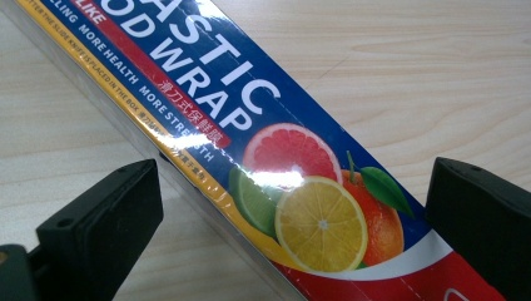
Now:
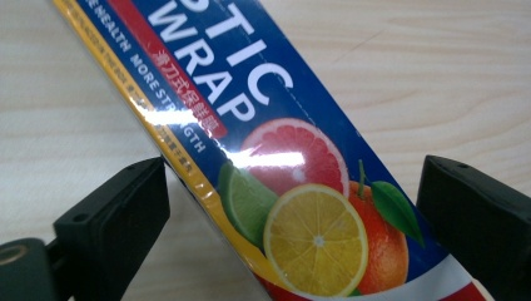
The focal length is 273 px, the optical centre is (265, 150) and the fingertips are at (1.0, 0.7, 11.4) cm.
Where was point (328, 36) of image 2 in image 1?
[297, 67]
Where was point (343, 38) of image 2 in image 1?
[311, 67]
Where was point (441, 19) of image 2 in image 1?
[400, 43]
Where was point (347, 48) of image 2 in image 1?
[316, 75]
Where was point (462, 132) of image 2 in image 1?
[431, 145]
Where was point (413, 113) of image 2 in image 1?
[384, 131]
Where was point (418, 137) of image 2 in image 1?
[391, 153]
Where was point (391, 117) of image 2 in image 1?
[363, 136]
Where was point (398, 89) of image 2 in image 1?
[367, 110]
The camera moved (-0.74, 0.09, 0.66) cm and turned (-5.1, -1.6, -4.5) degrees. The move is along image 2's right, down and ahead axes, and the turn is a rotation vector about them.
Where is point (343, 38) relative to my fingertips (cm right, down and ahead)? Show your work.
Match in image 1: (311, 67)
Lens distortion: small
Without the rotation = (311, 67) rotated by (5.1, 1.6, 4.5) degrees = (328, 43)
Shift in x = 328 − 343 = -15 px
Pixels from centre = 328 − 265 = 63 px
Depth = (focal length × move right − pixels from centre × move ahead) / shift = (273 × (-0.74) − 63 × 0.66) / (-15) = (-202.02 − 41.58) / (-15) = -243.6 / (-15) = 16.2 cm
Right of the camera = (x − centre x) × depth / focal length = (343 − 265) × 16.2 / 273 = 4.6 cm
Down from the camera = (y − centre y) × depth / focal length = (38 − 150) × 16.2 / 273 = -6.6 cm
Offset = (right, down, depth) − fingertips = (4.6, -6.6, 16.2) − (1.0, 0.7, 11.4) = (3.6, -7.3, 4.8) cm
Between the fingers? no
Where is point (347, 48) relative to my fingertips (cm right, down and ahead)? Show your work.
Match in image 1: (316, 75)
Lens distortion: small
Without the rotation = (316, 75) rotated by (5.1, 1.6, 4.5) degrees = (332, 52)
Shift in x = 332 − 347 = -15 px
Pixels from centre = 332 − 265 = 67 px
Depth = (focal length × move right − pixels from centre × move ahead) / shift = (273 × (-0.74) − 67 × 0.66) / (-15) = (-202.02 − 44.22) / (-15) = -246.24 / (-15) = 16.4 cm
Right of the camera = (x − centre x) × depth / focal length = (347 − 265) × 16.4 / 273 = 4.9 cm
Down from the camera = (y − centre y) × depth / focal length = (48 − 150) × 16.4 / 273 = -6.1 cm
Offset = (right, down, depth) − fingertips = (4.9, -6.1, 16.4) − (1.0, 0.7, 11.4) = (3.9, -6.8, 5.0) cm
Between the fingers? no
